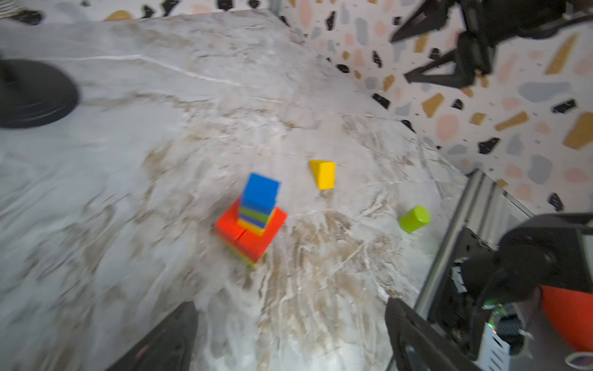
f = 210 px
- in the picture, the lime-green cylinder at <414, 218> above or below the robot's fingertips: above
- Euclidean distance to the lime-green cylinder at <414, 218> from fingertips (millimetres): 303
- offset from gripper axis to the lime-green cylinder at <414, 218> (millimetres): right: 195, down: 90
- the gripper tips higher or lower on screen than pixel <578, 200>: lower
